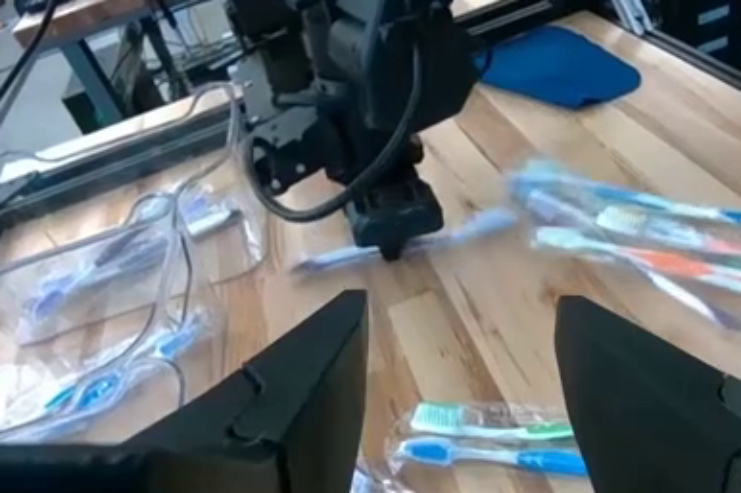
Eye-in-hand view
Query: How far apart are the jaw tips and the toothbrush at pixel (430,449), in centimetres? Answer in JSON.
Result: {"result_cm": 25.5}
